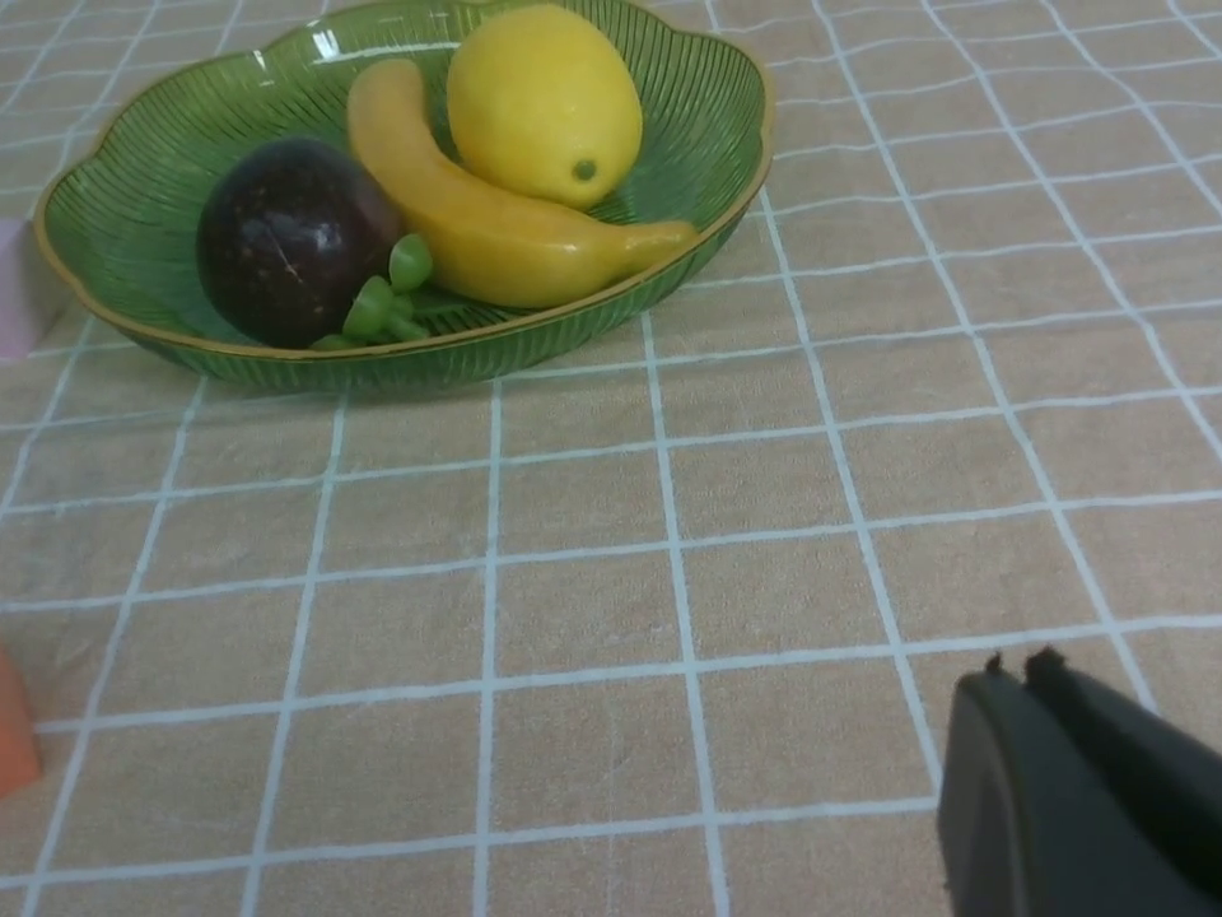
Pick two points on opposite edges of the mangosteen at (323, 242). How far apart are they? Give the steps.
Actual size ≈ 6.6 cm
Opposite edges: (196, 242), (421, 242)
Size in the image = 421 − 196 = 225 px
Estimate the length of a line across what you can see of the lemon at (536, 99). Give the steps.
Actual size ≈ 6.7 cm
Opposite edges: (447, 76), (643, 127)
Size in the image = √((643 − 447)² + (127 − 76)²) = 203 px
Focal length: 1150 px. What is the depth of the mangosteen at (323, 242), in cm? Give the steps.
Distance from the camera = focal length × actual size ÷ size in the image = 1150 × 6.6 ÷ 225 = 33.7 cm
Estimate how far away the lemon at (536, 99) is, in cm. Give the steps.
Distance from the camera = focal length × actual size ÷ size in the image = 1150 × 6.7 ÷ 203 = 38.0 cm
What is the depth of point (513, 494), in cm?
32.0
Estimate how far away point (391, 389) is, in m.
0.360
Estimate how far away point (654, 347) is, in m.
0.362
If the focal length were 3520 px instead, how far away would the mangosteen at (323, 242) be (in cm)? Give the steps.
Distance from the camera = focal length × actual size ÷ size in the image = 3520 × 6.6 ÷ 225 = 103.3 cm
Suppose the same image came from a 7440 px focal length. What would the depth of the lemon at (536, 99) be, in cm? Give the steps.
Distance from the camera = focal length × actual size ÷ size in the image = 7440 × 6.7 ÷ 203 = 245.6 cm
